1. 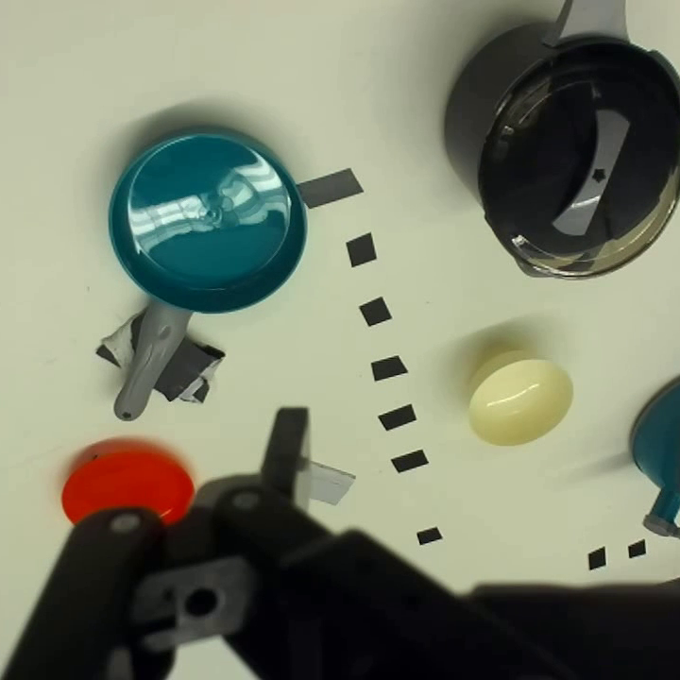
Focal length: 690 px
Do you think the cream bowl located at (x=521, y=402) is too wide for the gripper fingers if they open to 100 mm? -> nope
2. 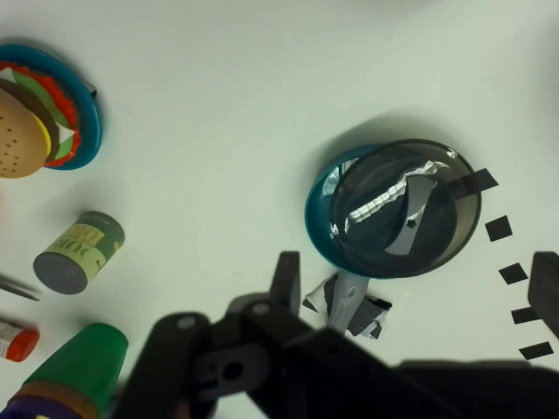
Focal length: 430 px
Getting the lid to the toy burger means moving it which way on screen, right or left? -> left
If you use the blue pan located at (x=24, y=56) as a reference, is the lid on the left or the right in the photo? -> right
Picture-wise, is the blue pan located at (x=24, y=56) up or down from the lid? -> up
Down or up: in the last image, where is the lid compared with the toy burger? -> down
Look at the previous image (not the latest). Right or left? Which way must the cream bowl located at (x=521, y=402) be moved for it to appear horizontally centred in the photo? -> left
